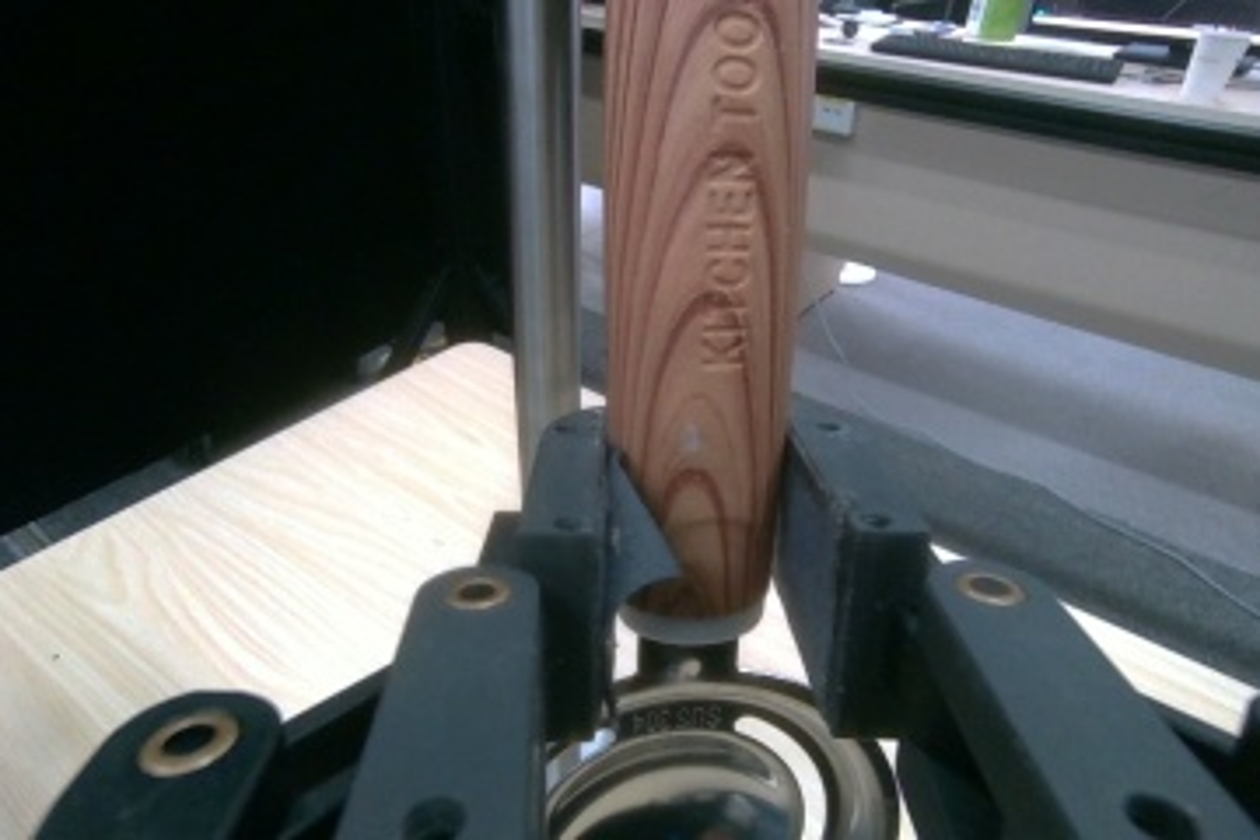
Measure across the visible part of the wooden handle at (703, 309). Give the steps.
Real span ≈ 2.2 cm
Endpoints: (607, 309), (796, 309)
Span in the image = 796 - 607 = 189 px
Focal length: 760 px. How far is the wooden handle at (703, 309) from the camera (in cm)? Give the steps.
Distance from the camera = focal length * real span / span in the image = 760 * 2.2 / 189 = 8.8 cm
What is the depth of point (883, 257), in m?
2.044
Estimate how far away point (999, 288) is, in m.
1.923
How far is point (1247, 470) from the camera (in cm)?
234.1
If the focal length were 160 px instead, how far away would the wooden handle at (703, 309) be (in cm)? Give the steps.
Distance from the camera = focal length * real span / span in the image = 160 * 2.2 / 189 = 1.9 cm
